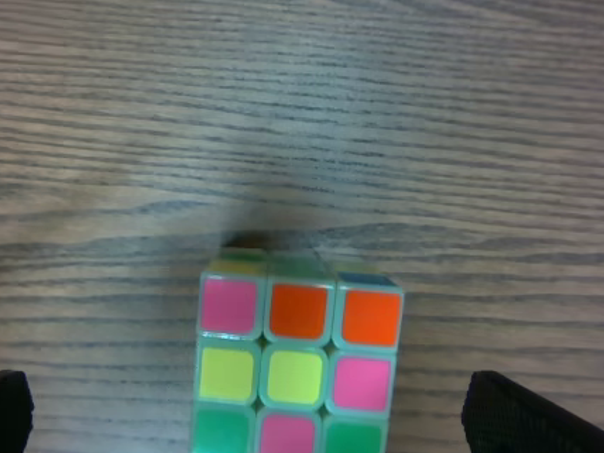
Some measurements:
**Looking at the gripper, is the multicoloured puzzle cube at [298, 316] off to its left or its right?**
Right!

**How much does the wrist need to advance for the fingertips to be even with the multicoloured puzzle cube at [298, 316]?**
3.2 cm ahead.

